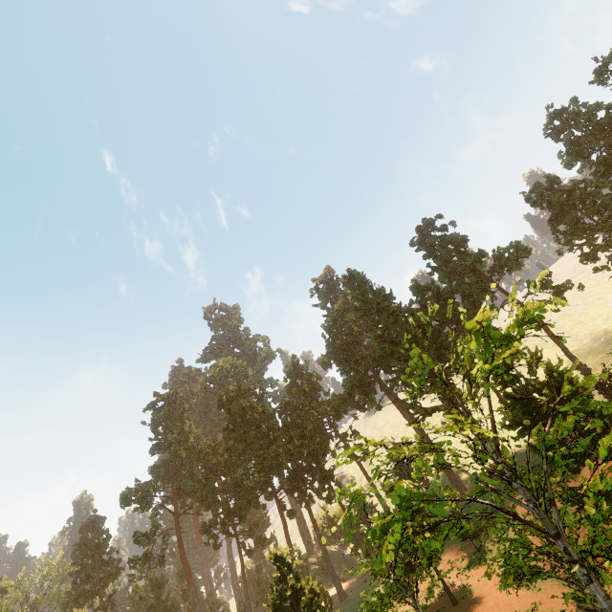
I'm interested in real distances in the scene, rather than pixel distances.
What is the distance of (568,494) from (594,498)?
626cm

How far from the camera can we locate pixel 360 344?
165 feet

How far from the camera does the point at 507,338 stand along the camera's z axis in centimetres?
920

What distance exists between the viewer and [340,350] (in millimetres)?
48500

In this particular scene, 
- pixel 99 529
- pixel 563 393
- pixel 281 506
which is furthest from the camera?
pixel 99 529

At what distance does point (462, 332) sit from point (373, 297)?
40.3ft

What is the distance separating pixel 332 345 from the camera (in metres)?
46.7

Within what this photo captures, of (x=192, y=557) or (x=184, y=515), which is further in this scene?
(x=192, y=557)

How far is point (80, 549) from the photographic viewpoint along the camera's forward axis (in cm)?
4844

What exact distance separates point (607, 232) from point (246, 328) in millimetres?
64482

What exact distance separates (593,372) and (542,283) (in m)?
16.5

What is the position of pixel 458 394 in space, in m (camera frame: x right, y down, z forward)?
(21.39, 12.40, 42.91)

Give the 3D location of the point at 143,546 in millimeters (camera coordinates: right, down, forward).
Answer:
(-21254, 31536, 40125)

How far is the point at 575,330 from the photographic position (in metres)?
55.2

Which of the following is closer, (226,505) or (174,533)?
(226,505)

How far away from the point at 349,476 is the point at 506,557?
67170 mm

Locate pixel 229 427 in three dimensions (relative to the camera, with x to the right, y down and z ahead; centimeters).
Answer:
(-1065, 1687, 4234)

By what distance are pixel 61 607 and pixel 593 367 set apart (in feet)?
270

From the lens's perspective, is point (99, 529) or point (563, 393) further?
point (99, 529)

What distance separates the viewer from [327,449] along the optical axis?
1650 inches

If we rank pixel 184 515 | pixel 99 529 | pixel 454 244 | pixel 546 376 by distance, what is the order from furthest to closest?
pixel 184 515
pixel 99 529
pixel 454 244
pixel 546 376

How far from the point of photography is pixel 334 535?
4906 centimetres

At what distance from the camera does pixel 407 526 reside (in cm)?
891
